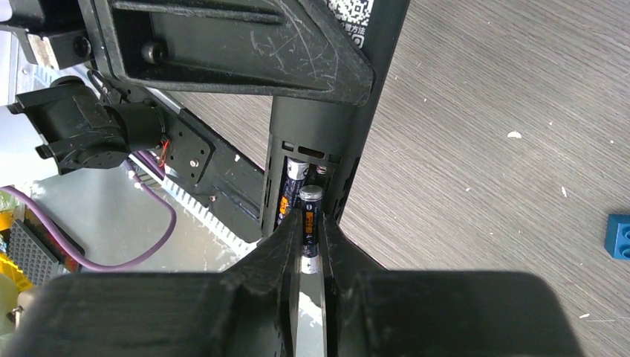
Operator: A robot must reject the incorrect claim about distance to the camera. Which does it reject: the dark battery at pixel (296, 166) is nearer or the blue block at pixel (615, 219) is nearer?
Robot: the blue block is nearer
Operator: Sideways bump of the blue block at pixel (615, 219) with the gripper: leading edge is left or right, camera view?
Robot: right
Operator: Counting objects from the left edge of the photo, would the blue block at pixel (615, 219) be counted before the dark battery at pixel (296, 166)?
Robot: no
